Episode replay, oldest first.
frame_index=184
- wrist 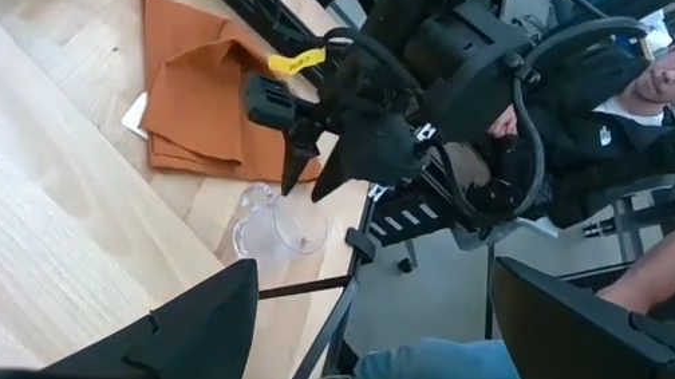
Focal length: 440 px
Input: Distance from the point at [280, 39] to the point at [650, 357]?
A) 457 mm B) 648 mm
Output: B
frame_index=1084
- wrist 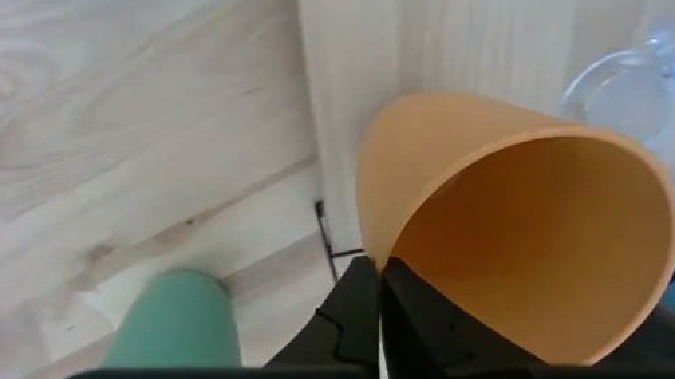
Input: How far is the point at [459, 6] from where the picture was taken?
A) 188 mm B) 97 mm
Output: A
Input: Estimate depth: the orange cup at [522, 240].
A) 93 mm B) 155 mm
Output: B
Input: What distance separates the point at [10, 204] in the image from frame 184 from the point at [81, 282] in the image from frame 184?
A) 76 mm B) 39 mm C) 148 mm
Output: A
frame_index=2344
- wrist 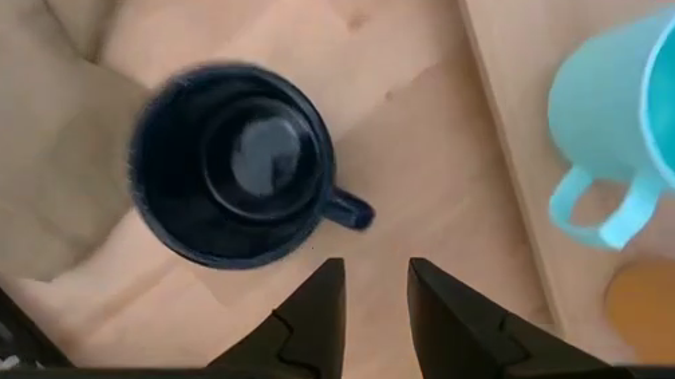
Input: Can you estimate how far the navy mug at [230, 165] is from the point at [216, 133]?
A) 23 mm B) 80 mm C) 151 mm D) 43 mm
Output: A
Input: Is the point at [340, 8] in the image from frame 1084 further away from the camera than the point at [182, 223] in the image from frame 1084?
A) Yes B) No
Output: B
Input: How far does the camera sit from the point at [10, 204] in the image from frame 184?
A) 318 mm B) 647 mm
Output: A
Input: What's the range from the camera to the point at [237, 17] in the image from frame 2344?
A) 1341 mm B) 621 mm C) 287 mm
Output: C
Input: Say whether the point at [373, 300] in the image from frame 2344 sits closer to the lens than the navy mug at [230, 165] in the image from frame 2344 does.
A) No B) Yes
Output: A
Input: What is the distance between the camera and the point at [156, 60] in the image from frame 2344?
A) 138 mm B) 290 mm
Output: B
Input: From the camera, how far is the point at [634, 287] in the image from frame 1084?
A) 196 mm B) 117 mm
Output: B
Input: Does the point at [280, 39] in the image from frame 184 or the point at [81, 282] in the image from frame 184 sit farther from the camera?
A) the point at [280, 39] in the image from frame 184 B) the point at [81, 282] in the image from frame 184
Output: A
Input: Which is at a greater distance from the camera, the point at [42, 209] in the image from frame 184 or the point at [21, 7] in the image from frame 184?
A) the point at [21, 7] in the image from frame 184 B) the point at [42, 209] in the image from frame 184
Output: A
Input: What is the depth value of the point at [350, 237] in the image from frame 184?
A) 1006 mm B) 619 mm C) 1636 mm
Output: B
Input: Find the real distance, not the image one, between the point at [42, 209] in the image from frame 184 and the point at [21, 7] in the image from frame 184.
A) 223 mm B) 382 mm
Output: A
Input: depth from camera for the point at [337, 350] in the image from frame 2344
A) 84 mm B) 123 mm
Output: A
